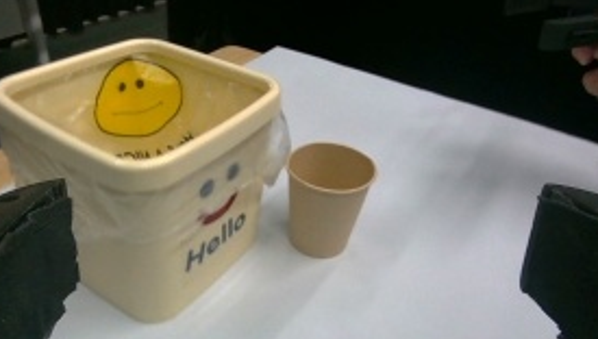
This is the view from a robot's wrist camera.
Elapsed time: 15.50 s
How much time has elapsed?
15.50 s
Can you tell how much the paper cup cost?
No, I can't tell its price from the photo.
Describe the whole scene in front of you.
A cream-coloured container with a clear plastic liner stands on the left of a white surface, with a plain brown cup just to its right. The right side of the surface is mostly empty, and the background is dark. Part of a person's hand is visible at the upper right edge.
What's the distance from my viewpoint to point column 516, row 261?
446 mm
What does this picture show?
It shows a cream bin with smiley faces on it and a brown paper cup next to it on a white surface, with my dark gripper fingers at the left and right edges.
